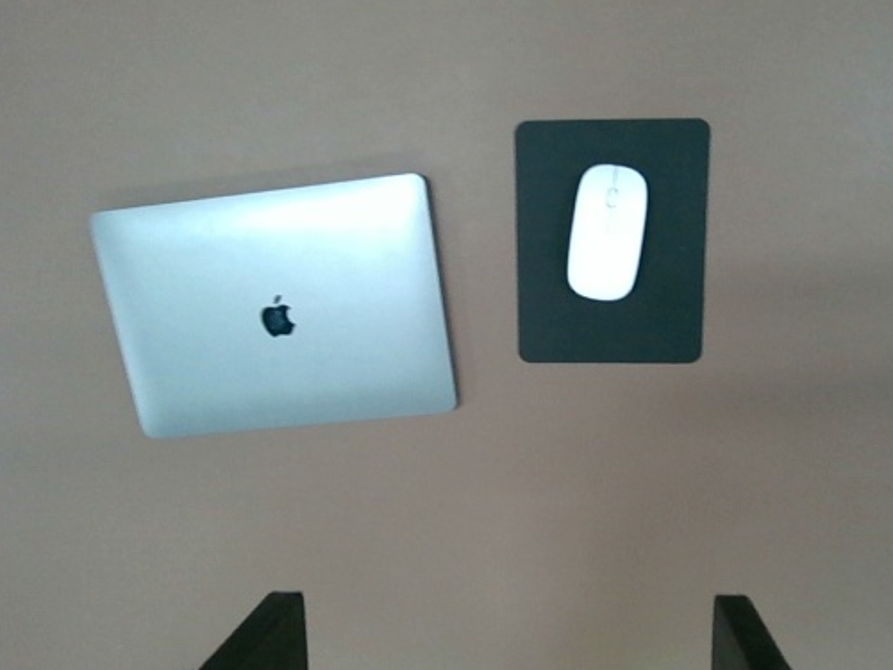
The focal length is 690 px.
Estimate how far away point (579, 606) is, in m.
0.685
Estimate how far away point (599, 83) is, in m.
0.574
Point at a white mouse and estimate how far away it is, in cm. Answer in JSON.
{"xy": [608, 227], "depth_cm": 57.4}
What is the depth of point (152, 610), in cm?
70.7
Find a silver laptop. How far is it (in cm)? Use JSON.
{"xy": [270, 308], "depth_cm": 62.0}
